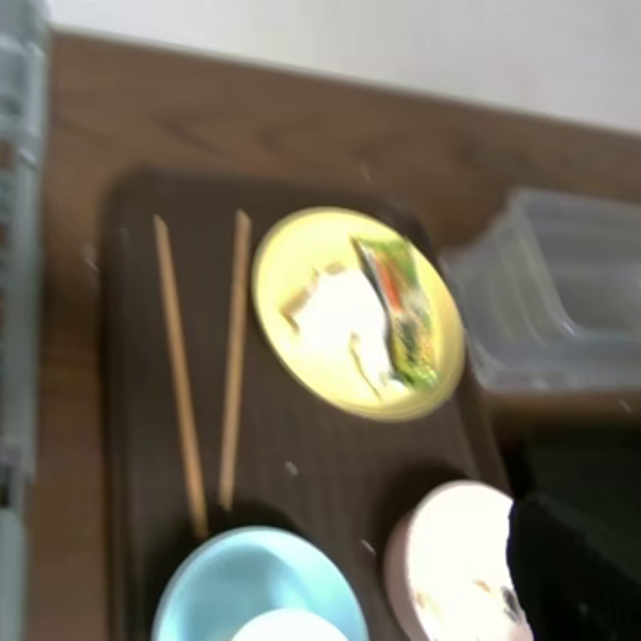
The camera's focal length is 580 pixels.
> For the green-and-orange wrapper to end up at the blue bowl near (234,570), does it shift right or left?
left
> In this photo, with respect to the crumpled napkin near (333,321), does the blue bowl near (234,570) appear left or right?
left
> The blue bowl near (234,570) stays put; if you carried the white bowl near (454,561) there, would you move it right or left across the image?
left
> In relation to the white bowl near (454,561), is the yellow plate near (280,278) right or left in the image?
left
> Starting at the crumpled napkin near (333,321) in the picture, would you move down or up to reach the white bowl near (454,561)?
down
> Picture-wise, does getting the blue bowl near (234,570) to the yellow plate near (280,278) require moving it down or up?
up
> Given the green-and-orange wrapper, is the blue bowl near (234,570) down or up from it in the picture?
down
